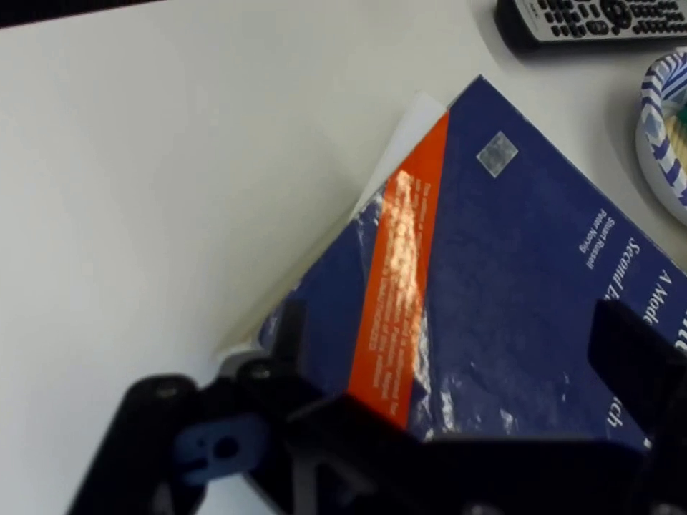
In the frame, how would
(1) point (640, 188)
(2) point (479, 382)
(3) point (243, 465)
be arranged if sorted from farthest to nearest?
(1) point (640, 188), (2) point (479, 382), (3) point (243, 465)

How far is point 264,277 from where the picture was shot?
0.734 feet

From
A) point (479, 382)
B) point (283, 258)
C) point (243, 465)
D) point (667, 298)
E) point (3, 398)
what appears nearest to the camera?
point (243, 465)

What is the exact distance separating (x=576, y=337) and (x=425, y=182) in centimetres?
9.5

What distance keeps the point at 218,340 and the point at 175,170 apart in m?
0.075

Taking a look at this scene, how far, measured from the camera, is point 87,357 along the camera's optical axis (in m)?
0.187

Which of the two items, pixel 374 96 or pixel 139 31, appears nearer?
pixel 139 31

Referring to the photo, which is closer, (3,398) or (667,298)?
(3,398)

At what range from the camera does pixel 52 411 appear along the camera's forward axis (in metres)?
0.177

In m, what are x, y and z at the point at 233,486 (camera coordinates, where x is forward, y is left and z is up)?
(0.191, 0.040, -0.083)

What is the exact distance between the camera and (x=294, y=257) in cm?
23.3

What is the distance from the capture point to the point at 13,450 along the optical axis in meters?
0.170

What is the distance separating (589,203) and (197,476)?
22.6 cm

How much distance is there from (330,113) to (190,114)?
71mm

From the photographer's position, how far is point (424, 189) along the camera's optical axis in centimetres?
22.2

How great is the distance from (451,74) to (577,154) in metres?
0.099

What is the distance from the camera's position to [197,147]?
0.759 ft

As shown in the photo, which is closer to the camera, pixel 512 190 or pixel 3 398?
pixel 3 398

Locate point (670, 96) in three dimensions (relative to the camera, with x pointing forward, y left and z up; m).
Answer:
(0.382, -0.239, 0.118)

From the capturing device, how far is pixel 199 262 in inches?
8.43

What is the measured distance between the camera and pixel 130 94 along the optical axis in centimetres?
22.7

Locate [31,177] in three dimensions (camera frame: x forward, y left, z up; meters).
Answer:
(0.200, 0.118, 0.030)

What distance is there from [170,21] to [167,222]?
0.102m
